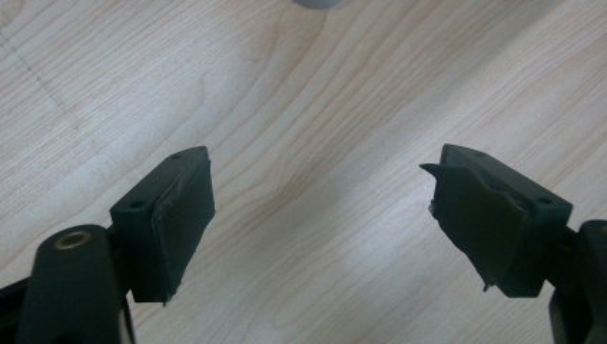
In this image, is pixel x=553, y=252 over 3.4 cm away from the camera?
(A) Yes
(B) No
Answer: (A)
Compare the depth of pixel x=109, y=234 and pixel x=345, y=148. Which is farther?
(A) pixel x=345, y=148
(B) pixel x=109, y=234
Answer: (A)
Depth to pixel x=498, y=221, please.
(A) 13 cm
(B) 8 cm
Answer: (B)
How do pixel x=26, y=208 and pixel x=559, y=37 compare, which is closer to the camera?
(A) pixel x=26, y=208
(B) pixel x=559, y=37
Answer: (A)
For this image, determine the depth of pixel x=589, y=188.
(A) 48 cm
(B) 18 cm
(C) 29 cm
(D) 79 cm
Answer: (B)
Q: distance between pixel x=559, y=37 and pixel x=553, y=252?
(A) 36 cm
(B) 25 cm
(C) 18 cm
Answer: (C)
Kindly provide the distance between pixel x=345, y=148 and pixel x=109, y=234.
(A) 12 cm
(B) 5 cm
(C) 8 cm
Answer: (A)
